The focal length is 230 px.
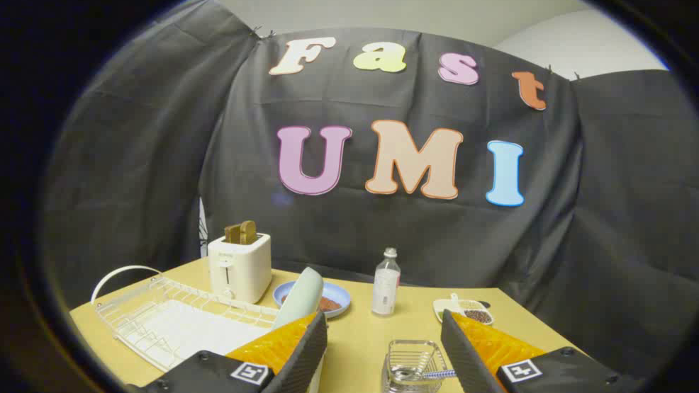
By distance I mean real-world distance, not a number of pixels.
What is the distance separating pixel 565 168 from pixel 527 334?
2.922 feet

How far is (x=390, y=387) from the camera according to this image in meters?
0.186

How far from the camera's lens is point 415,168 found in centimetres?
87.9

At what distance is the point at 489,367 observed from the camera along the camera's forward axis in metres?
0.052

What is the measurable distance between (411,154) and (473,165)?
26.5cm

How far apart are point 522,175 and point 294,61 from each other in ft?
4.079

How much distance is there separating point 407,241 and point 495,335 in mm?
818

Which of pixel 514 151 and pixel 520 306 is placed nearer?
pixel 520 306

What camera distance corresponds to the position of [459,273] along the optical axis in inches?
31.37

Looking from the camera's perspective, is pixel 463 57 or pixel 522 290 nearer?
pixel 522 290

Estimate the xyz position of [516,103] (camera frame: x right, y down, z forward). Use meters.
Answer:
(0.761, -0.563, 0.822)

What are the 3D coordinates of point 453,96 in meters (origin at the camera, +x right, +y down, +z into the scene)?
(0.434, -0.534, 0.879)

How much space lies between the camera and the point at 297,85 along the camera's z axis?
0.960 m

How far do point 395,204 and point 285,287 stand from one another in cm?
53.4

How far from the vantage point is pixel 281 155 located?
96.0 cm

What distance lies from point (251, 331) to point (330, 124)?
2.864ft

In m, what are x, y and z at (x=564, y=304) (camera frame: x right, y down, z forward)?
(0.919, 0.515, 0.564)

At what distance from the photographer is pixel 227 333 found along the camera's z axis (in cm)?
33.0

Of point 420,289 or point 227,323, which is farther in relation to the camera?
point 420,289

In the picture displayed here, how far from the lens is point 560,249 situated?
0.697 metres

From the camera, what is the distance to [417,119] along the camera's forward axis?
895 mm

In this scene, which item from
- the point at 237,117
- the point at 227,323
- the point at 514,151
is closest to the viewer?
the point at 227,323

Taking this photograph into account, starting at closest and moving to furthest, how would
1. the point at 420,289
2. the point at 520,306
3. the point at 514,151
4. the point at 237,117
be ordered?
1. the point at 520,306
2. the point at 420,289
3. the point at 514,151
4. the point at 237,117
